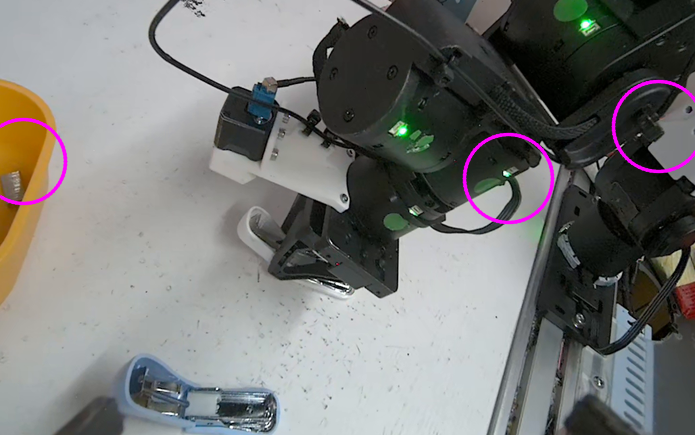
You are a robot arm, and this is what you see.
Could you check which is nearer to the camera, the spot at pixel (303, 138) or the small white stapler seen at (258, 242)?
spot at pixel (303, 138)
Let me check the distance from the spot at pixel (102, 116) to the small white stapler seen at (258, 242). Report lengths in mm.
189
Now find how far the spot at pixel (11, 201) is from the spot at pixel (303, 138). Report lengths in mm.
226
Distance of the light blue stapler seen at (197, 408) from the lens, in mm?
294
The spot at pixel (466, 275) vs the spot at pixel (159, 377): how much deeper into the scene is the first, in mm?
168
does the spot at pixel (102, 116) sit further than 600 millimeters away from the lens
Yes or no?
no
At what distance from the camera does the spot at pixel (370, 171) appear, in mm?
282
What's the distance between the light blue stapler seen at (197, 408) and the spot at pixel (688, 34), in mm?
317
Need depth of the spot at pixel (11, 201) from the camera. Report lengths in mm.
330
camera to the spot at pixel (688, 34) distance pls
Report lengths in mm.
191
